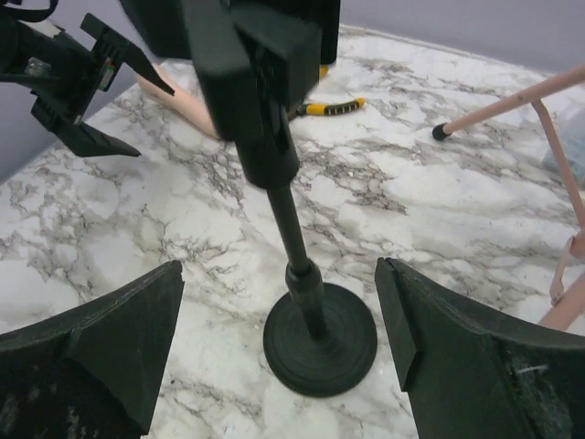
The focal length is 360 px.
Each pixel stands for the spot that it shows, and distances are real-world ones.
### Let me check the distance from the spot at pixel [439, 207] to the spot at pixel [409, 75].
approximately 25.8 centimeters

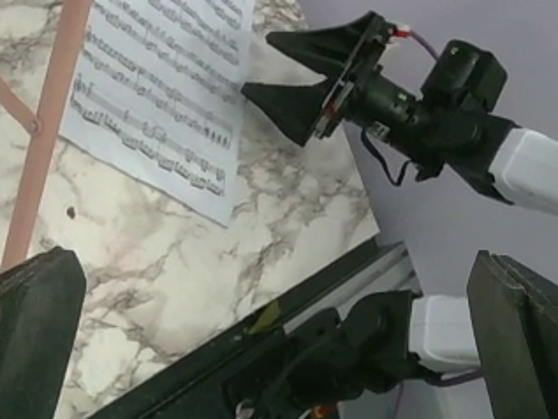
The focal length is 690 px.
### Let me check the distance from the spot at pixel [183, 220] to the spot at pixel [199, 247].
approximately 2.8 centimeters

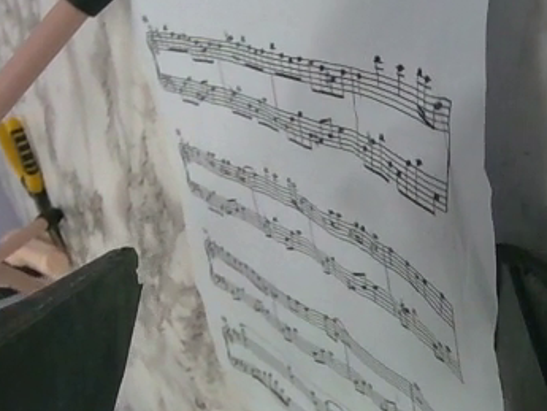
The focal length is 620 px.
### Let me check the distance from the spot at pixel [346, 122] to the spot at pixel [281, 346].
approximately 14.4 centimeters

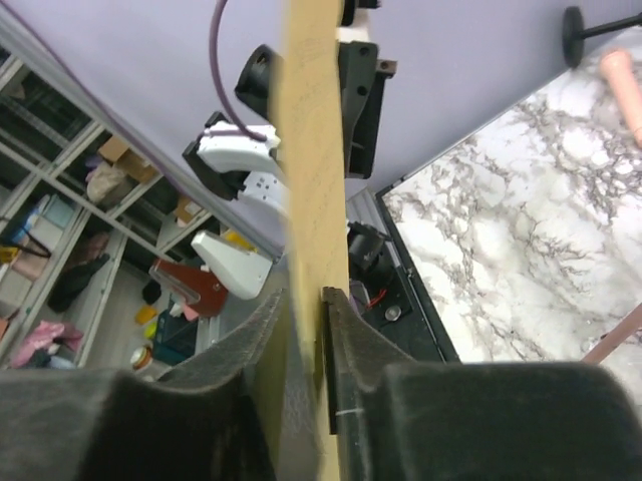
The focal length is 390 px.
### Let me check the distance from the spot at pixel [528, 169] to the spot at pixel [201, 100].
approximately 62.8 centimeters

